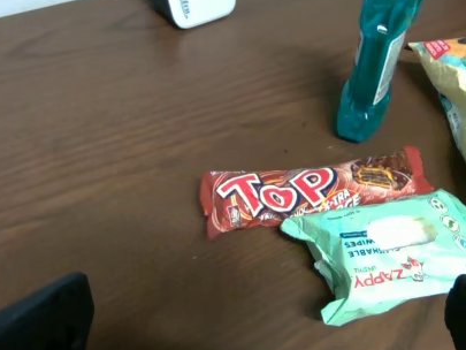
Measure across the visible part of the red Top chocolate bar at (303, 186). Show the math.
Actual span ≈ 16.9 cm
Opposite edges: (203, 206), (422, 164)
Apparent span = √((422 − 203)² + (206 − 164)²) = 223 px
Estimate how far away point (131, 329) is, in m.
0.218
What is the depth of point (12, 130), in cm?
32.5
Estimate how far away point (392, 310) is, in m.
0.229
